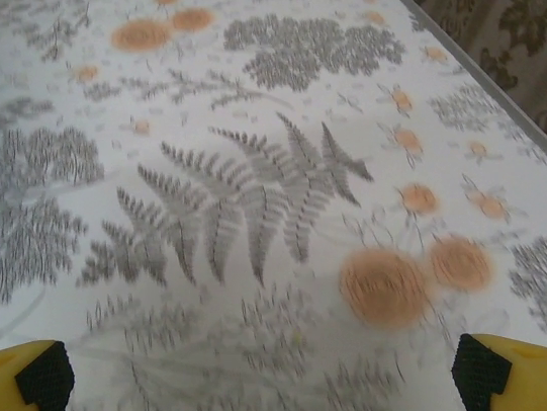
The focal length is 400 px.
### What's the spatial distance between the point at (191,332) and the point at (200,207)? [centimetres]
6.4 cm.

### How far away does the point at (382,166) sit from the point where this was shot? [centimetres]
22.4 cm.

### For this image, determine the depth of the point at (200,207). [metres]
0.200 m.

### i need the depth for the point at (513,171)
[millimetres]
228 mm.

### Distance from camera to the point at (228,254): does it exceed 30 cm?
No.

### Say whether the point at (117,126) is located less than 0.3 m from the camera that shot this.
Yes.

